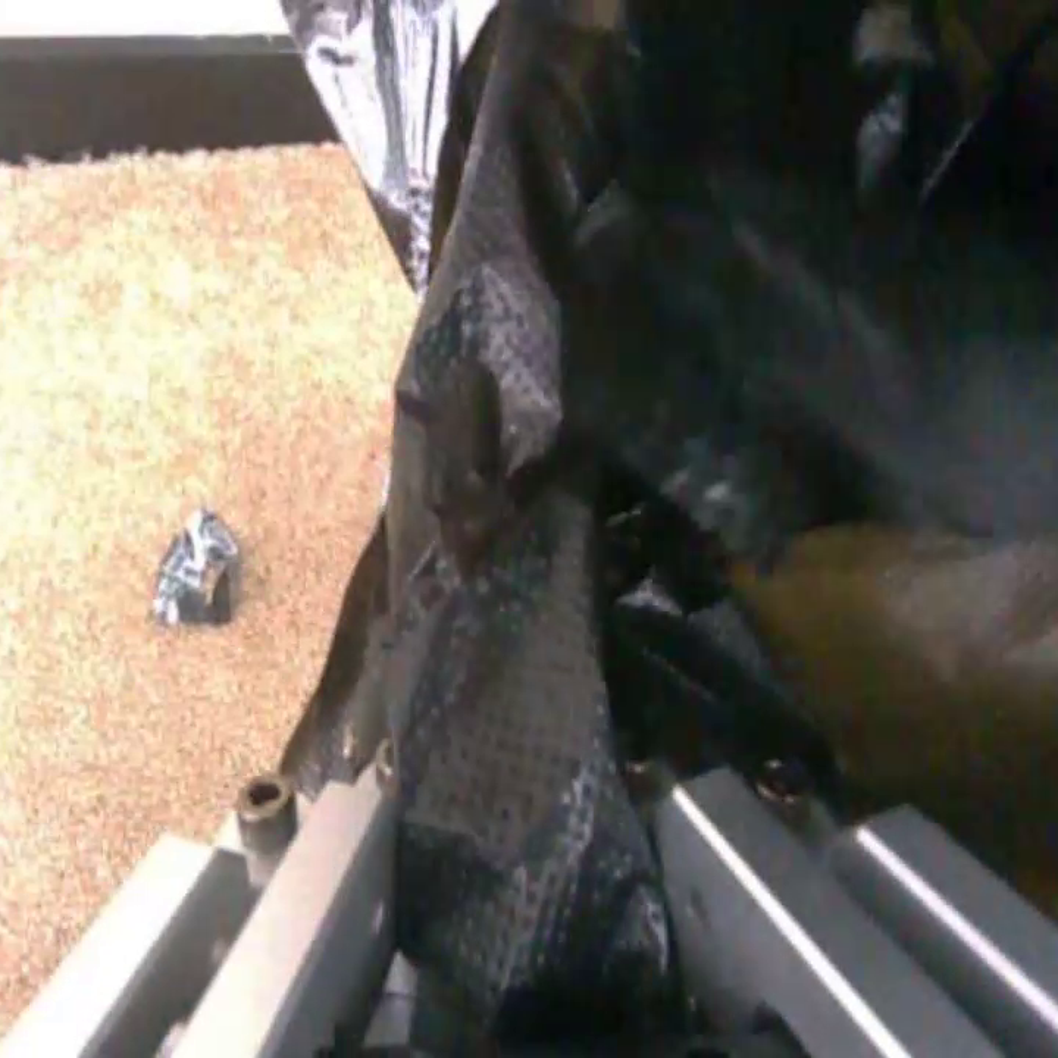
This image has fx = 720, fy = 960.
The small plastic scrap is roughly 3.5 cm across.
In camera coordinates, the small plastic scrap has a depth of 33.4 cm.
